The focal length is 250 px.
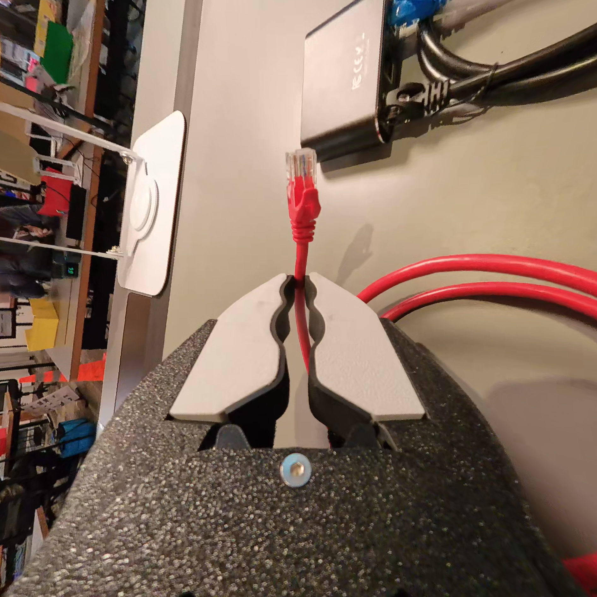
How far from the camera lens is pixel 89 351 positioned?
338.7 cm

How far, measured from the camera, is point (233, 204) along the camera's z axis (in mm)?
233

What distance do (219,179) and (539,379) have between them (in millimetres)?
273

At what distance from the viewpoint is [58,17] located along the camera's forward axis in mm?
1406

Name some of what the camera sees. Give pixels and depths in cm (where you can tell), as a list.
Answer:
- table [244, 91]: 23.3 cm
- dark switch [342, 84]: 13.9 cm
- clear plug [300, 163]
- red cord [301, 308]

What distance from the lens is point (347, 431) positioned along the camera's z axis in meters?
0.070

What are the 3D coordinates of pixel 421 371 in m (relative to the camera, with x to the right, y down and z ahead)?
(0.036, 0.021, 0.075)

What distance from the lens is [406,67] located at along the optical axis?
143 millimetres

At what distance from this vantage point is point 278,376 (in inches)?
2.88

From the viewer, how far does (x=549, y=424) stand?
0.328 feet

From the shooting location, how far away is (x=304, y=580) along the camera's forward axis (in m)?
0.038

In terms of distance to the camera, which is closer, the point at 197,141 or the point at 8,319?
the point at 197,141

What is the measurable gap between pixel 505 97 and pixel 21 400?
638.9 centimetres

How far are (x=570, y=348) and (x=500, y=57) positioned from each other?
131 millimetres

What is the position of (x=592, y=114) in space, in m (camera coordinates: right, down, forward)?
(0.112, -0.070, 0.097)

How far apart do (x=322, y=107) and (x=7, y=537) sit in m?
4.357

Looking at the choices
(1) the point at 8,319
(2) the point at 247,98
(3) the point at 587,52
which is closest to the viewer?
(3) the point at 587,52

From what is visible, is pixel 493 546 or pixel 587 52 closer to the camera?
pixel 493 546
